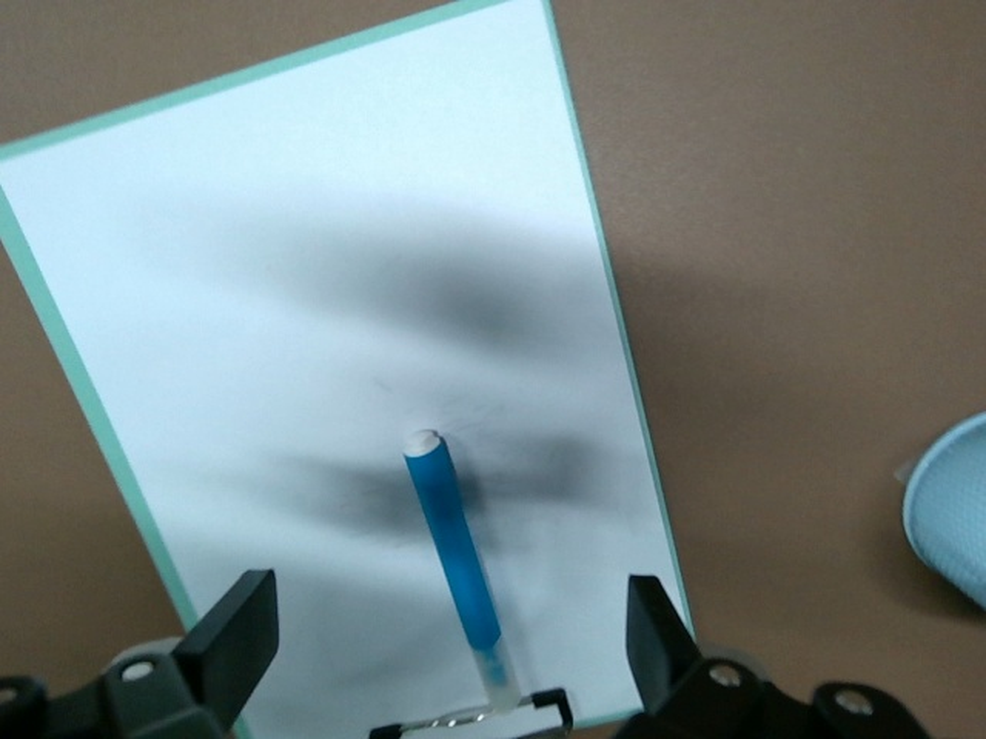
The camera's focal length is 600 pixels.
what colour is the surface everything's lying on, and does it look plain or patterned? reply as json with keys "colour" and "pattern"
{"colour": "brown", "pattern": "plain"}
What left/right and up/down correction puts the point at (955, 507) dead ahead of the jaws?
184 millimetres to the right; 2 millimetres up.
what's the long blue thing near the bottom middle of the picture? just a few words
a blue marker or pen
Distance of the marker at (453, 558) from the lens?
246 millimetres.
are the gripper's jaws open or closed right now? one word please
open
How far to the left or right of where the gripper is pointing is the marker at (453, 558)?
6 millimetres to the left.
